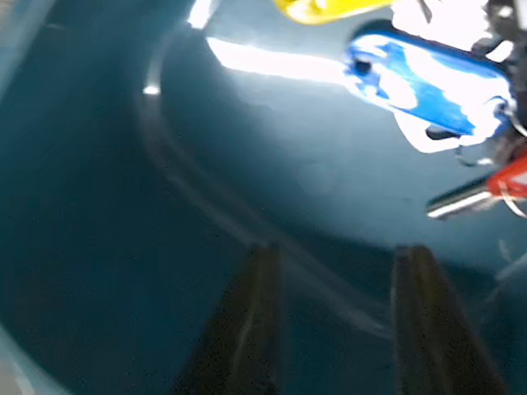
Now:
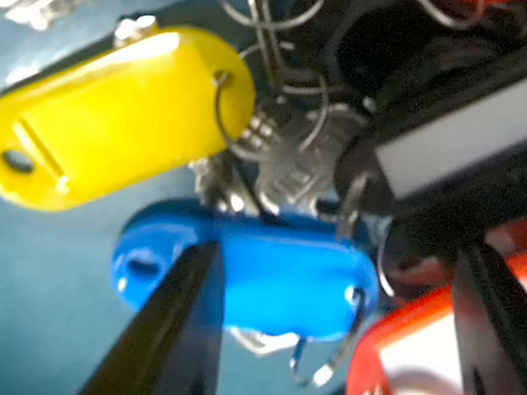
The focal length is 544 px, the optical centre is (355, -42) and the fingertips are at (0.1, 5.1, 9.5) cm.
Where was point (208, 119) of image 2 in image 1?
out of view
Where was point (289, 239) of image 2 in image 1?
[456, 59]
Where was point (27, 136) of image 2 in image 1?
out of view
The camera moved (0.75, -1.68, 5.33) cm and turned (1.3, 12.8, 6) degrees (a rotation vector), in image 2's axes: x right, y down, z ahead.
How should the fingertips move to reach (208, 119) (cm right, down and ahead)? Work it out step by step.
In image 1: out of view, so can't triangulate
Estimated depth ≈ 9.0 cm
Right of the camera ≈ -2.4 cm
Down from the camera ≈ 2.5 cm
Offset = (right, down, depth) − fingertips = (-2.4, 2.5, 9.0) − (0.1, 5.1, 9.5) = (-2.5, -2.6, -0.5) cm
Between the fingers? no
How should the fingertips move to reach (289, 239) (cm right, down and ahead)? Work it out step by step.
In image 1: (456, 59)
Lens distortion: small
With the camera's turn undone = (456, 59) rotated by (-1.3, -12.8, -6) degrees = (344, 65)
Parallax in y = 65 − 239 = -174 px
Pixels from centre = 65 − (-42) = 107 px
Depth = (focal length × move down − pixels from centre × move ahead) / parallax = (544 × (-1.68) − 107 × 5.33) / (-174) = (-913.92 − 570.31) / (-174) = -1484.23 / (-174) = 8.5 cm
Right of the camera ≈ -1.0 cm
Down from the camera ≈ 4.1 cm
Offset = (right, down, depth) − fingertips = (-1.0, 4.1, 8.5) − (0.1, 5.1, 9.5) = (-1.1, -1.0, -1.0) cm
Between the fingers? maybe
